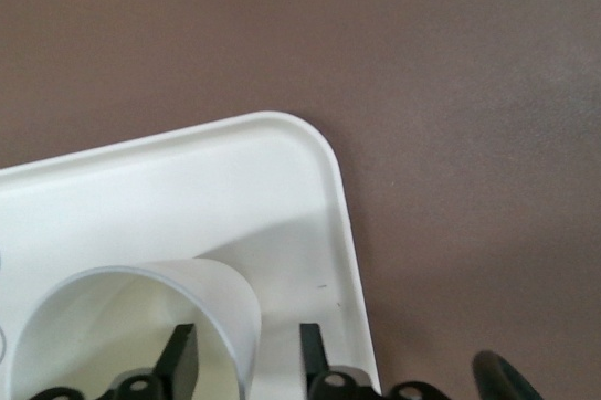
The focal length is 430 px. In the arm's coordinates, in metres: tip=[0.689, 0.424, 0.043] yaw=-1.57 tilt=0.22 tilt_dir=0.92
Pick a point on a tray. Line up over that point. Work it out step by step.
Tray: at (241, 192)
Going straight down, the gripper lands at: (246, 345)
Gap right in the image ~ -0.011 m
Gap up in the image ~ 0.059 m
Image right, in the arm's axes = (cos(yaw), sin(yaw)) = (cos(-1.57), sin(-1.57)) = (0.001, -1.000)
Image up, in the arm's axes = (-sin(yaw), cos(yaw)) = (1.000, 0.001)
Move = gap right * image right + gap up * image up = -0.011 * (0.001, -1.000) + 0.059 * (1.000, 0.001) = (0.059, 0.011) m
Goal = tip + move = (0.689, 0.424) + (0.059, 0.011) = (0.748, 0.435) m
Distance to move = sqrt(0.059**2 + 0.011**2) = 0.060 m
Lined up before the move (within 0.02 m)? 0.060 >= 0.02, so no
